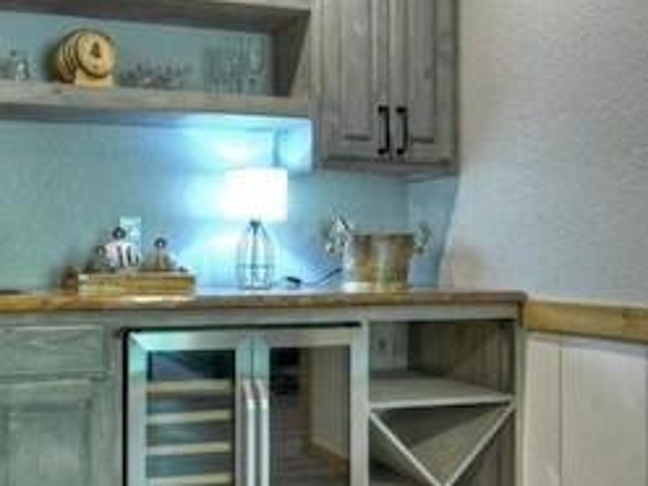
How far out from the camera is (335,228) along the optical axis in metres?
2.84

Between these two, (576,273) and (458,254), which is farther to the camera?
(458,254)

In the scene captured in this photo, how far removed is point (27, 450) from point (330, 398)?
932mm

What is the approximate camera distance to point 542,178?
260cm

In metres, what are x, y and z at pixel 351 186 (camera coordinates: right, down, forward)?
(0.08, -0.22, 3.02)

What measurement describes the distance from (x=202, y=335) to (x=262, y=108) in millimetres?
877

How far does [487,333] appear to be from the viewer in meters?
2.72

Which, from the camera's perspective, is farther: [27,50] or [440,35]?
[440,35]

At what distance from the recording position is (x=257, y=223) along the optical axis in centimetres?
265

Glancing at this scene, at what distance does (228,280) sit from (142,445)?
944 millimetres

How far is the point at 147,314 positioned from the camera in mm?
1915

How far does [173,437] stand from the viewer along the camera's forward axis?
1.99 m

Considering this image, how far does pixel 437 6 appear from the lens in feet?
9.34

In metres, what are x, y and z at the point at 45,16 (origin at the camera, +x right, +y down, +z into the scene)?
(-0.99, -0.81, 2.38)

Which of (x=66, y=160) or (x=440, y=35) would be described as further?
(x=440, y=35)

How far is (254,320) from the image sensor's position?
2.08 meters

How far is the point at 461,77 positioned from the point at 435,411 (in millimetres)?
1231

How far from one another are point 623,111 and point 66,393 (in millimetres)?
1765

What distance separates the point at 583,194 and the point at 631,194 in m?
0.16

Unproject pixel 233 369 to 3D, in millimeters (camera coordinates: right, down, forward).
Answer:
(-272, 369, 2062)

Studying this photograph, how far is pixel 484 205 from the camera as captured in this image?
2.82 meters
